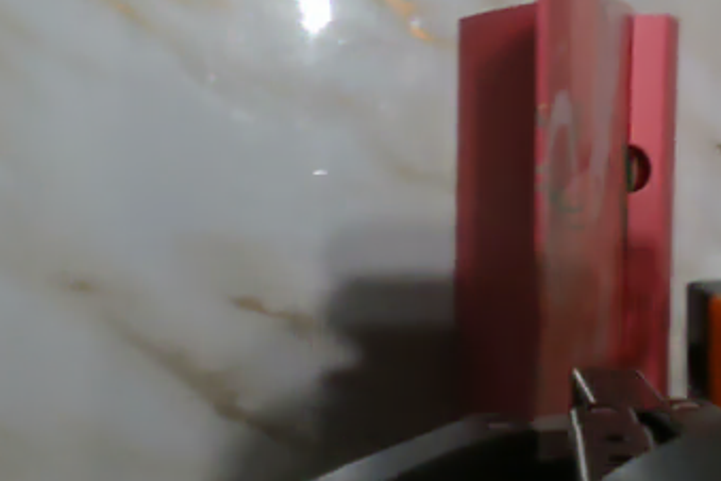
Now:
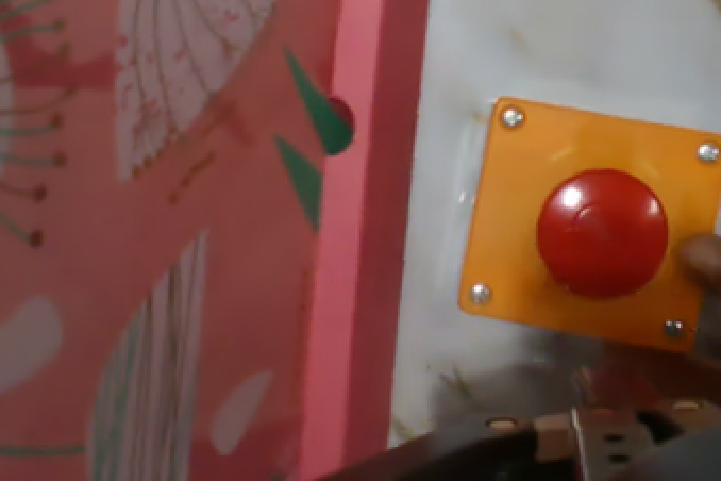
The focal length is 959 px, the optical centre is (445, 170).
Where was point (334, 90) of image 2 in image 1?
[632, 140]
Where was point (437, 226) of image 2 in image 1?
[695, 239]
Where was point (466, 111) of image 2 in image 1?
[710, 144]
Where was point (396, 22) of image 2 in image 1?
[666, 80]
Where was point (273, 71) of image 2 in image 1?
[615, 133]
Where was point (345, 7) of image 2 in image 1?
[633, 73]
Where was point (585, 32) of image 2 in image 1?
out of view
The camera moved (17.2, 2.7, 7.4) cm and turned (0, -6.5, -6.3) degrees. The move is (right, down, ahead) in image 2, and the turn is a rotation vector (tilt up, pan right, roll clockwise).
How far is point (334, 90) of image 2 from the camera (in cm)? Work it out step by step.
Same point in image 1: (632, 140)
Lens distortion: small
With the camera's turn undone = (632, 140) rotated by (0, 6.5, 6.3) degrees = (750, 167)
Disparity in x = 750 - 334 = 416 px
Pixels from centre = 750 - 445 = 305 px
Depth = (focal length * move right - pixels from centre * move ahead) / disparity = (959 * 17.2 - 305 * 7.4) / 416 = (16494.8 - 2257) / 416 = 14237.8 / 416 = 34.2 cm
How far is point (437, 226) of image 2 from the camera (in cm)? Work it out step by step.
Same point in image 1: (695, 239)
Lens distortion: small
With the camera's turn undone = (695, 239) rotated by (0, 6.5, 6.3) degrees = (805, 276)
Disparity in x = 805 - 437 = 368 px
Pixels from centre = 805 - 445 = 360 px
Depth = (focal length * move right - pixels from centre * move ahead) / disparity = (959 * 17.2 - 360 * 7.4) / 368 = (16494.8 - 2664) / 368 = 13830.8 / 368 = 37.6 cm
